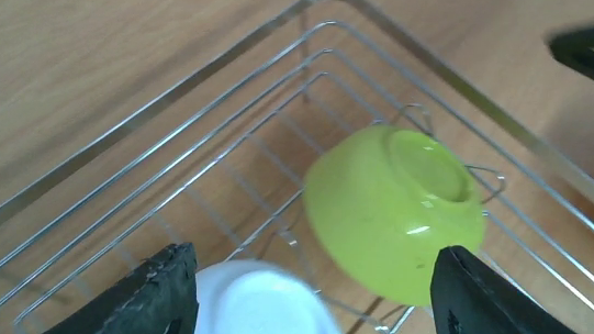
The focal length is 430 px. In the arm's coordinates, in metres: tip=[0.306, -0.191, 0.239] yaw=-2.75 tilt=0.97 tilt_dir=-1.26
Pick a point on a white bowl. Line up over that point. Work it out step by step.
White bowl: at (265, 331)
Where the gripper would land: (284, 315)
Gap right in the image ≈ -0.008 m
Gap up in the image ≈ -0.007 m
Image right, in the arm's axes = (cos(yaw), sin(yaw)) = (cos(-2.75), sin(-2.75)) = (-0.924, -0.382)
Image up, in the arm's axes = (-sin(yaw), cos(yaw)) = (0.382, -0.924)
Move = gap right × image right + gap up × image up = -0.008 × (-0.924, -0.382) + (-0.007) × (0.382, -0.924) = (0.005, 0.010) m
Goal = tip + move = (0.306, -0.191) + (0.005, 0.010) = (0.311, -0.181) m
Distance to move = √(0.005² + 0.010²) = 0.011 m
Lined up before moving (within 0.02 m)? 0.011 < 0.02, so yes
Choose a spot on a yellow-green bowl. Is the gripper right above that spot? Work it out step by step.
Yellow-green bowl: at (389, 197)
Where the gripper would land: (284, 315)
Gap right in the image ≈ 0.051 m
Gap up in the image ≈ 0.055 m
Image right, in the arm's axes = (cos(yaw), sin(yaw)) = (cos(-2.75), sin(-2.75)) = (-0.924, -0.382)
Image up, in the arm's axes = (-sin(yaw), cos(yaw)) = (0.382, -0.924)
Move = gap right × image right + gap up × image up = 0.051 × (-0.924, -0.382) + 0.055 × (0.382, -0.924) = (-0.026, -0.070) m
Goal = tip + move = (0.306, -0.191) + (-0.026, -0.070) = (0.280, -0.261) m
Distance to move = √((-0.026)² + (-0.070)²) = 0.075 m
Lined up (within 0.02 m)? 0.075 ≥ 0.02, so no
